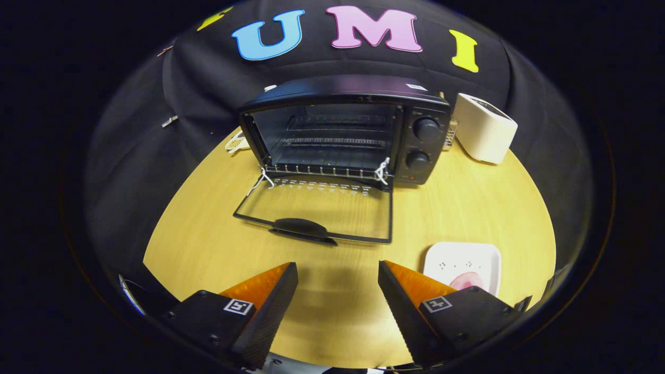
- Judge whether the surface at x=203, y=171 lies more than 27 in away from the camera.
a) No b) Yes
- a)
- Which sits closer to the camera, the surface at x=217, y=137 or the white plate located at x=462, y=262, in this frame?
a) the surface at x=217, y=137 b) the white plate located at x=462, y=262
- b)
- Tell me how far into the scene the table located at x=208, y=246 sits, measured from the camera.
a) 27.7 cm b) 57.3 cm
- a)
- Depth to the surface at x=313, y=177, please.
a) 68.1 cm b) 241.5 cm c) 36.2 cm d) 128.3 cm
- c)
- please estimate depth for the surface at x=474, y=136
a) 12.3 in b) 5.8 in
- a)
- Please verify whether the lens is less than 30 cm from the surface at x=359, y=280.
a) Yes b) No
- a)
